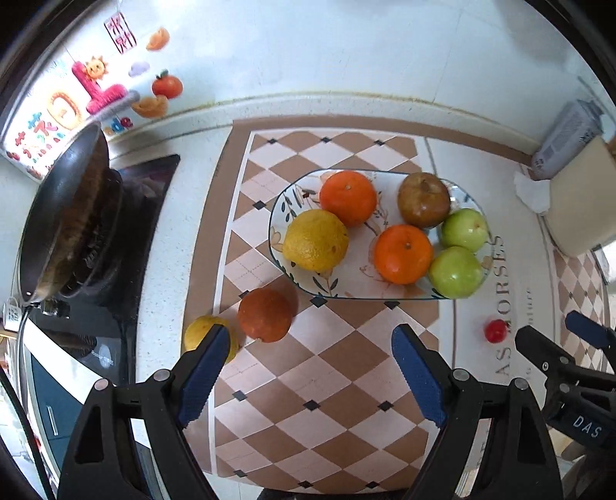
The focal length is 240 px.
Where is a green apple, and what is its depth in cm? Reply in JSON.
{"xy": [456, 273], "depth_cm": 19.6}
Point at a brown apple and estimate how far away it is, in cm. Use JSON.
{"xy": [424, 202], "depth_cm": 22.3}
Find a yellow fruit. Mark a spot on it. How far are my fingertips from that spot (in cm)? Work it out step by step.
Where the fingertips would meet: at (309, 322), depth ≈ 13.1 cm
Yellow fruit: at (315, 244), depth ≈ 21.3 cm
Forward = object depth - fingertip depth = 21.3 - 13.1 = 8.2 cm
Right of the fingertips ≈ 0.5 cm
Down from the fingertips ≈ -5.0 cm
Distance = sqrt(forward^2 + right^2 + down^2) = sqrt(8.2^2 + 0.5^2 + (-5.0)^2) = 9.6 cm
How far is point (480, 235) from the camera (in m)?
0.21
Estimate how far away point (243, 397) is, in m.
0.23
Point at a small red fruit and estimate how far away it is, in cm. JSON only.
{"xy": [497, 330], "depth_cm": 21.1}
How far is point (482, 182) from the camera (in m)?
0.29
